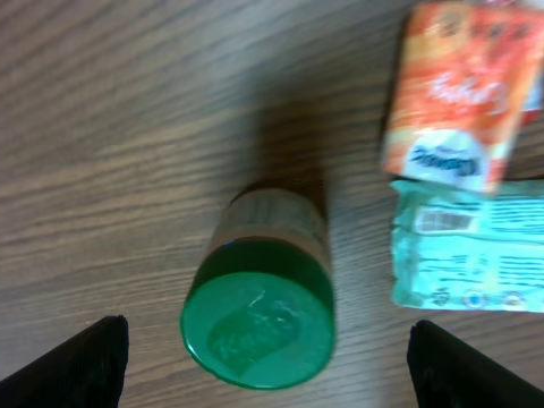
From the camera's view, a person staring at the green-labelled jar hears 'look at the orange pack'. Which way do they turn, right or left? Right.
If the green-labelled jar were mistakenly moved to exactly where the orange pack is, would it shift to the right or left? Right.
